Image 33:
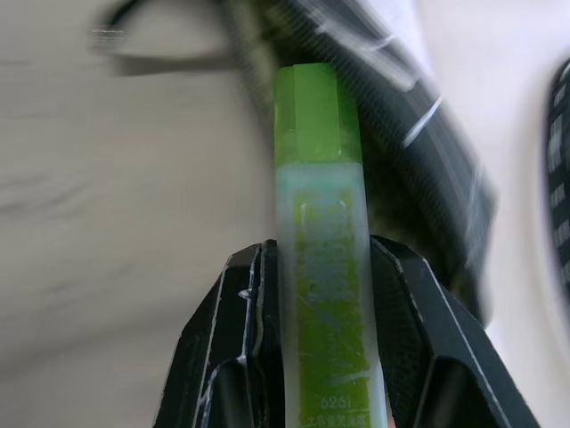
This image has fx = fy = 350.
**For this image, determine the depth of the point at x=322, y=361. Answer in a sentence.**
I'd say 79 millimetres.

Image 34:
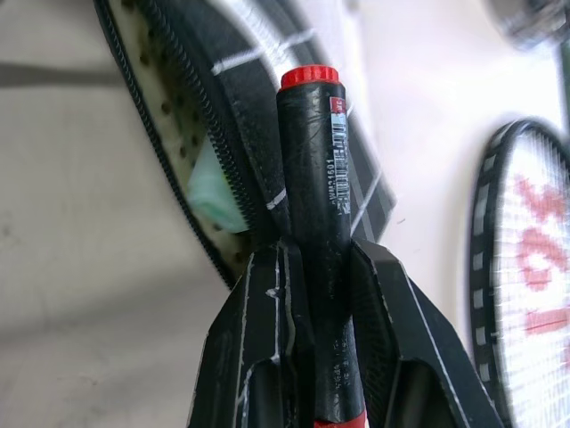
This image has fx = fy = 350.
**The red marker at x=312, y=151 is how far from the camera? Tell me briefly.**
90 millimetres.

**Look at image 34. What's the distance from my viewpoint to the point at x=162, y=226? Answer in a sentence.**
Its depth is about 137 millimetres.

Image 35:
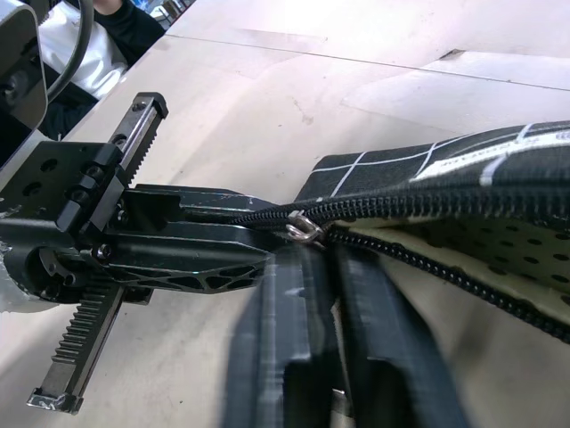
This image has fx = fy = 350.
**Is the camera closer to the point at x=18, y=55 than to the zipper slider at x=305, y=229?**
no

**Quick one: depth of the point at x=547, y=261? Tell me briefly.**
Approximately 78 millimetres.

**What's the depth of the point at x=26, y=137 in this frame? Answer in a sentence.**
The depth is 124 millimetres.

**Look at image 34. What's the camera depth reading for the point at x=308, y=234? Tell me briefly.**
Roughly 92 millimetres.

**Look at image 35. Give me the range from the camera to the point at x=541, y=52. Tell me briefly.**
Roughly 174 millimetres from the viewpoint.

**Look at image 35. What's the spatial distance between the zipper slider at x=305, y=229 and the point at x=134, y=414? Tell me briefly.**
Close to 153 millimetres.

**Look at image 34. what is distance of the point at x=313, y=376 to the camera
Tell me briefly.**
About 64 millimetres.

